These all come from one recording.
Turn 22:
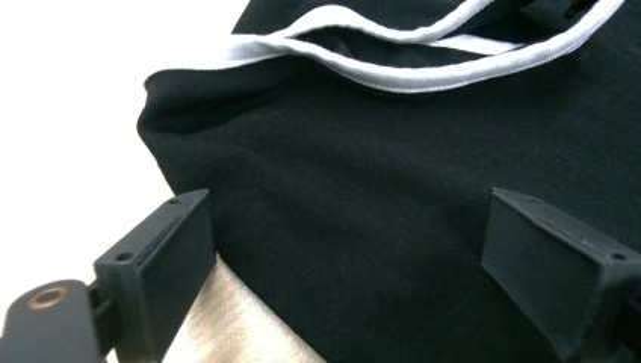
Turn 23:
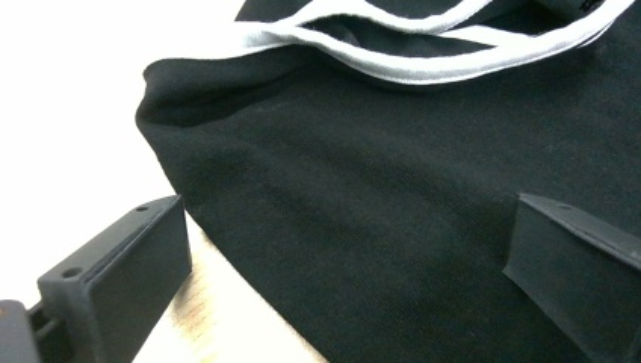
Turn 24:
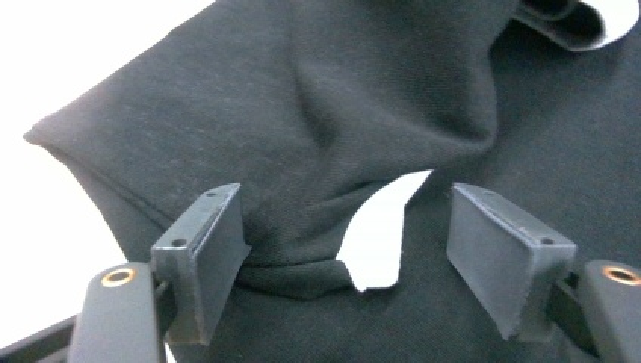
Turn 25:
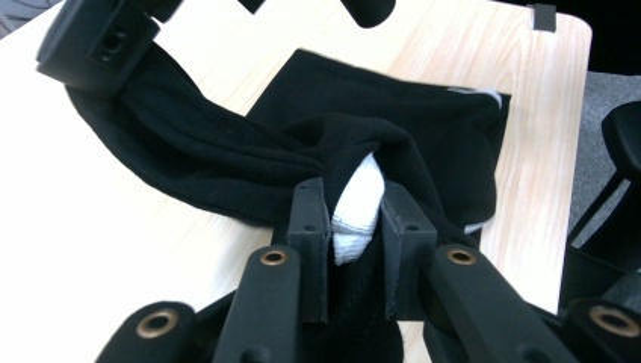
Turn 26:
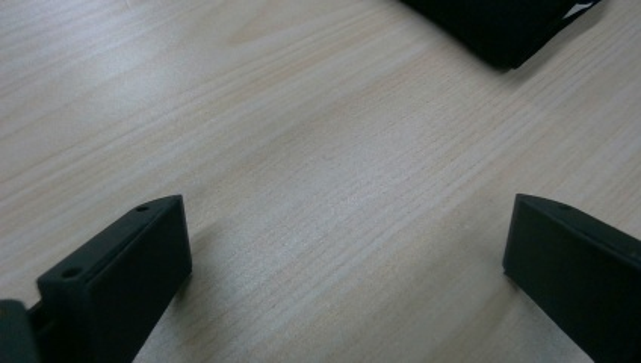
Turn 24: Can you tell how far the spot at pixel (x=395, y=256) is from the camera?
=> 12 cm from the camera.
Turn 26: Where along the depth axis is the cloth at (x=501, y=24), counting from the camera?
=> The depth is 13 cm.
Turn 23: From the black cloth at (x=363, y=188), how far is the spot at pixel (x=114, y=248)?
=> approx 7 cm
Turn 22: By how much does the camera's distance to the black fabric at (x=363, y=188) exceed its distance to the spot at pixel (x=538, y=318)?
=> The black fabric at (x=363, y=188) is 3 cm farther back.
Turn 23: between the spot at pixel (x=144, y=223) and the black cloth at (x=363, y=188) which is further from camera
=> The more distant is the black cloth at (x=363, y=188).
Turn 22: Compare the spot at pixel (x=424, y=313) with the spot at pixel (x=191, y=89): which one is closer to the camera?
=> That would be the spot at pixel (x=424, y=313).
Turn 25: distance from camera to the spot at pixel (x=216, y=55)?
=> 35 cm or so.
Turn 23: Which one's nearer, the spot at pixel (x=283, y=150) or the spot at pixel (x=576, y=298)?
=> That's the spot at pixel (x=576, y=298).
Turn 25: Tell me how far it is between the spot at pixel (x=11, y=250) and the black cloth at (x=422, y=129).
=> Approximately 33 cm.
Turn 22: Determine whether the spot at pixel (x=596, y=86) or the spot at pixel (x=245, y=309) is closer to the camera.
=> That would be the spot at pixel (x=245, y=309).
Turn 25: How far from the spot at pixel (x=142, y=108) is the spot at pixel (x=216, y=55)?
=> The distance is about 25 cm.
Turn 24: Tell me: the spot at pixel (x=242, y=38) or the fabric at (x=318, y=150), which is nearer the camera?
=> Closer: the fabric at (x=318, y=150)
